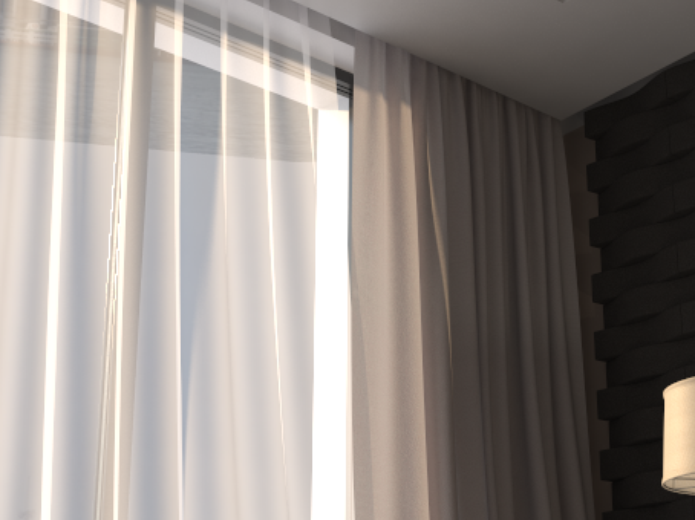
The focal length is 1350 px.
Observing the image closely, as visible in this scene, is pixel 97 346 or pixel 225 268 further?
pixel 225 268

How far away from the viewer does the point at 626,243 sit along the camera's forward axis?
14.3ft

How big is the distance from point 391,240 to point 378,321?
0.29m

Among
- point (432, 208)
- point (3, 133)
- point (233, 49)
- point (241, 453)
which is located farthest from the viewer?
point (432, 208)

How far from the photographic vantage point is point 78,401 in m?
3.26

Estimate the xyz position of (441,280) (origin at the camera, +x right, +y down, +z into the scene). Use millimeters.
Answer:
(287, 63, 4075)

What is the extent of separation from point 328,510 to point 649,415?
111 cm

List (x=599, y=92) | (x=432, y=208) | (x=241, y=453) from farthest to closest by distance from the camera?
(x=599, y=92) > (x=432, y=208) > (x=241, y=453)

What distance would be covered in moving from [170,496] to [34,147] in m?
0.91

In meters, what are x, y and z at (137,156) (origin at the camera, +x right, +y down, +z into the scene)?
(-0.55, -0.27, 3.59)

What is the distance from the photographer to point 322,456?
3712 millimetres

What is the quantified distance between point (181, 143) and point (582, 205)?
1.65 meters

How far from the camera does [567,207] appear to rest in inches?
183

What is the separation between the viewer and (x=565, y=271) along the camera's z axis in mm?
4576

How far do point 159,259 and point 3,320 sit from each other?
46cm

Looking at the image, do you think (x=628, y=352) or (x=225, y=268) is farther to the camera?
(x=628, y=352)

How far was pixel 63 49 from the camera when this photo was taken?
134 inches

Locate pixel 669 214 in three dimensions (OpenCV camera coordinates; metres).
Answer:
(1.02, -0.14, 4.22)

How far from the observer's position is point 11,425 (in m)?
3.13

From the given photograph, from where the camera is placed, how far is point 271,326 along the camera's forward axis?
3678 mm

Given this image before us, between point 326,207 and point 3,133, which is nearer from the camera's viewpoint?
point 3,133

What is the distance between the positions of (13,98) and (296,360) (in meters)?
1.04

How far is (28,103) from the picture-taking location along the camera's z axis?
337 centimetres
